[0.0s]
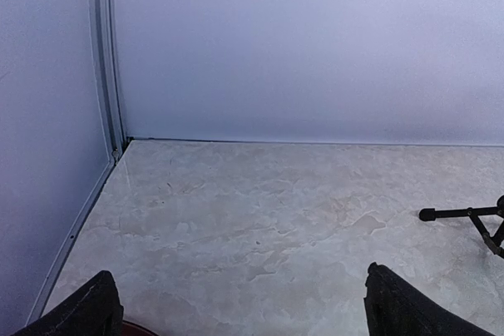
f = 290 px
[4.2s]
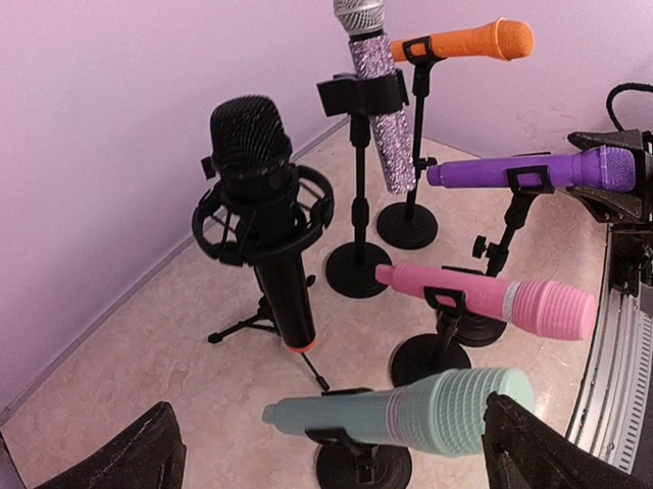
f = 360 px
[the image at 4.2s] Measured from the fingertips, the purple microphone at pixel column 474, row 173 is 33 cm away.
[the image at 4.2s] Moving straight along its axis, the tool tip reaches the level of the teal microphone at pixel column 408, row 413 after 4 cm.
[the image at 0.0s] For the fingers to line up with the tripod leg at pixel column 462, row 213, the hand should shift 26 cm right.
